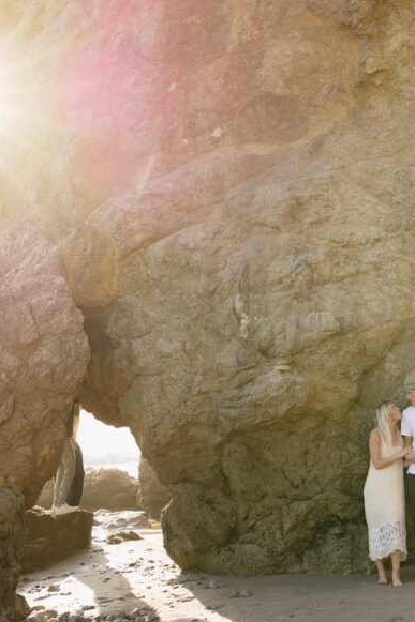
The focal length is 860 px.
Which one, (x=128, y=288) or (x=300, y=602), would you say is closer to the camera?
(x=300, y=602)

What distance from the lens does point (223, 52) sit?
907 cm

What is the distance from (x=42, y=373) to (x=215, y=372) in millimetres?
1585

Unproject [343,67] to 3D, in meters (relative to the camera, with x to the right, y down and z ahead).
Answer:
(1.45, -2.60, 8.99)

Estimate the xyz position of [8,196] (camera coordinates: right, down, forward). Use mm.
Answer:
(-2185, -1273, 9655)

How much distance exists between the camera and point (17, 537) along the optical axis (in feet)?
26.1

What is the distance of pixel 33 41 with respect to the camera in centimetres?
978

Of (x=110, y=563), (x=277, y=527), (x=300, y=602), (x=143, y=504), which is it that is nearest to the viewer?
(x=300, y=602)

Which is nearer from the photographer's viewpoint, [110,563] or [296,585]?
[296,585]

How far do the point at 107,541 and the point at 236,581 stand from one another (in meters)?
4.00

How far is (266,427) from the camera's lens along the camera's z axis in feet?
26.8

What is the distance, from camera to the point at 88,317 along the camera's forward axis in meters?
9.10

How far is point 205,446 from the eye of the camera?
8555mm

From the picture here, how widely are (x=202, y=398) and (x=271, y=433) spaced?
0.73 meters

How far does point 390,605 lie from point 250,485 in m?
2.34

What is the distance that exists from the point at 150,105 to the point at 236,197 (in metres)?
1.42

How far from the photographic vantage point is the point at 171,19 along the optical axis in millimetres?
9041

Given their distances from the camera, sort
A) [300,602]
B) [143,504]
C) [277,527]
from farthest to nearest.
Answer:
[143,504], [277,527], [300,602]

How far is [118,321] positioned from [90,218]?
1.13 meters

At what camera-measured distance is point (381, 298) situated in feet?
26.5

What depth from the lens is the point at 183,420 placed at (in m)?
8.36

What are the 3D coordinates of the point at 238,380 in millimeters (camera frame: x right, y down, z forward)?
(297, 645, 8189)

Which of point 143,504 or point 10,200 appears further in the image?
point 143,504
